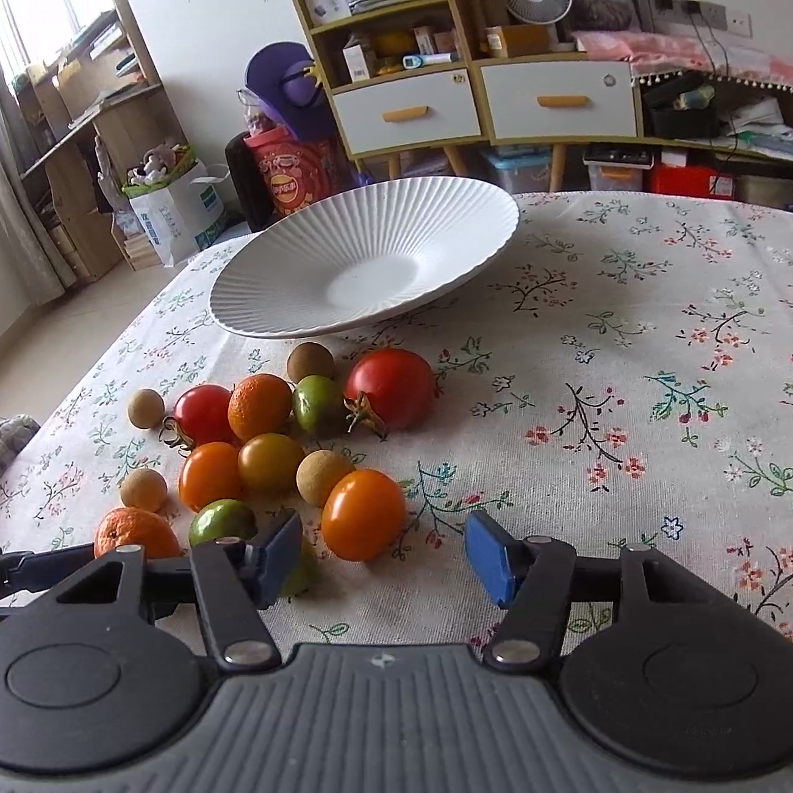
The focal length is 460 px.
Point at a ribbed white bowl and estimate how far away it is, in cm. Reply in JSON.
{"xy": [366, 254], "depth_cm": 32.5}
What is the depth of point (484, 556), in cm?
10.7
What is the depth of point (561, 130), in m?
0.862
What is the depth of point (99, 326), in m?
1.363
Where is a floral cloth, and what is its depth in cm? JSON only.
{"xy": [657, 370], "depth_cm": 18.9}
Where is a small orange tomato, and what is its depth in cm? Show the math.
Position in the image: (362, 518)
Opposite edges: (334, 553), (390, 478)
Size in the image = sqrt((390 - 334)**2 + (553 - 478)**2) = 94 px
True size ~ 3.4 cm
Distance = focal length * true size / size in the image = 460 * 3.4 / 94 = 16.6 cm
